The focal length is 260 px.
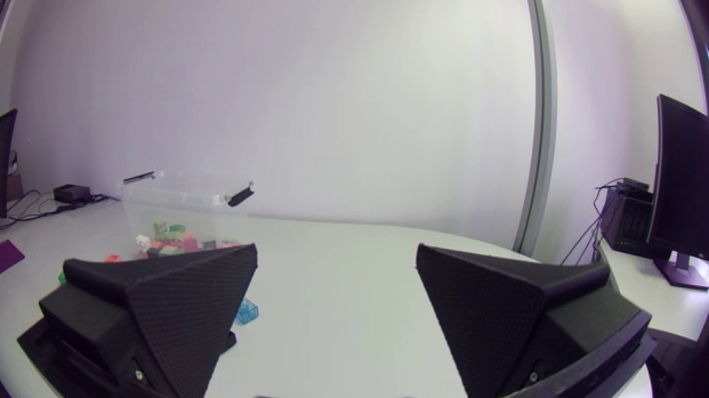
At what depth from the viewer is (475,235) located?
34.41 inches

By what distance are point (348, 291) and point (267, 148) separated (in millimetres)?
508

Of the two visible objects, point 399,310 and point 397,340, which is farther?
point 399,310

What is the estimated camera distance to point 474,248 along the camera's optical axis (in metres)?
0.666

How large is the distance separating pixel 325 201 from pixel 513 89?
773mm

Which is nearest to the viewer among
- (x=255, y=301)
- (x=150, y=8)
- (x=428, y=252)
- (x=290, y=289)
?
(x=428, y=252)

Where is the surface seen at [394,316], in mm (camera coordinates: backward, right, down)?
(-396, 68, 195)

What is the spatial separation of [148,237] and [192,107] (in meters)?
0.498

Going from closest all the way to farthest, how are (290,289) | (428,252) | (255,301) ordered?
(428,252)
(255,301)
(290,289)

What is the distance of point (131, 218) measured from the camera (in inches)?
15.29

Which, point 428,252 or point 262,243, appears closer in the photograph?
point 428,252

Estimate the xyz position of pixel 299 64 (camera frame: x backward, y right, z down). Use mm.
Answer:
(-693, -161, -403)

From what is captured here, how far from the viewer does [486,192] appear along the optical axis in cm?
83.4

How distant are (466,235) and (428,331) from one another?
23.23 inches

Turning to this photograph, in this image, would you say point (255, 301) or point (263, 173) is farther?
point (263, 173)

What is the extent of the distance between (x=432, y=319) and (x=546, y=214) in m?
0.843

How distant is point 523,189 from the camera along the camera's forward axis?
2.759ft

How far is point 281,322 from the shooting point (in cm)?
36.0

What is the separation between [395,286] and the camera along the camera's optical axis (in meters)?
0.486

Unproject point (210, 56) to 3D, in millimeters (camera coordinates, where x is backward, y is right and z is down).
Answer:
(-656, -465, -461)

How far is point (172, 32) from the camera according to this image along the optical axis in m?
0.609

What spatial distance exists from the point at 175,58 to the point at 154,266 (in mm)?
958

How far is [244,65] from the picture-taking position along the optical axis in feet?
2.225
